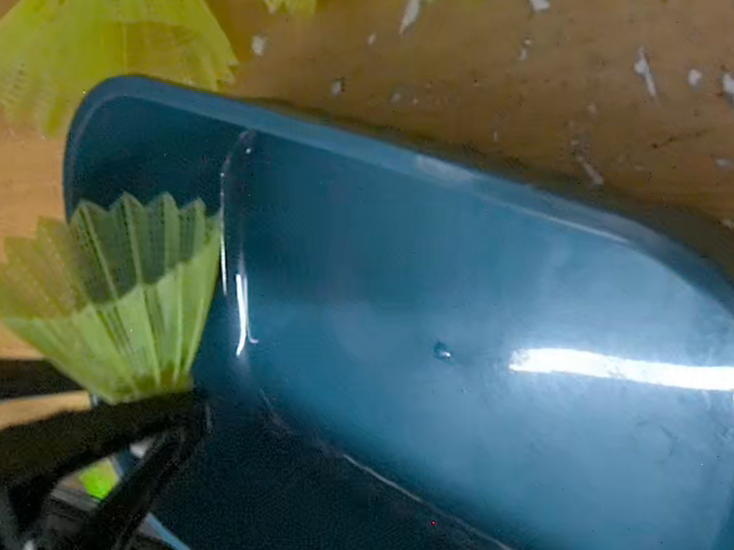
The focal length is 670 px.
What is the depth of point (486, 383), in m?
0.229
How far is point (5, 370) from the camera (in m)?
0.201
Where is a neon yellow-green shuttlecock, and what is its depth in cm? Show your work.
Pixel: (100, 288)
Endpoints: (78, 382), (114, 204)
Apparent size = √((114 - 78)² + (382 - 204)²) = 182 px
Real size ≈ 5.3 cm
Depth = focal length × real size / apparent size = 670 × 5.3 / 182 = 19.5 cm
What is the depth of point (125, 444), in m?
0.196
